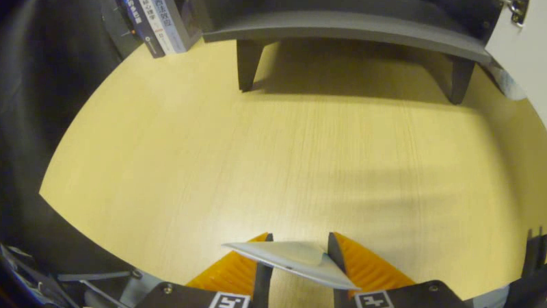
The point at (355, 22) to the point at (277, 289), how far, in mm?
313 mm.
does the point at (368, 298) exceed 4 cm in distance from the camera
Yes.
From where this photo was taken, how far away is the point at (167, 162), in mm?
267 mm.
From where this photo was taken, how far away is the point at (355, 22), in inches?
7.3 in.
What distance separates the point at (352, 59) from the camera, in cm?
33.7 cm.
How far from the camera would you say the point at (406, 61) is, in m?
0.325 m.
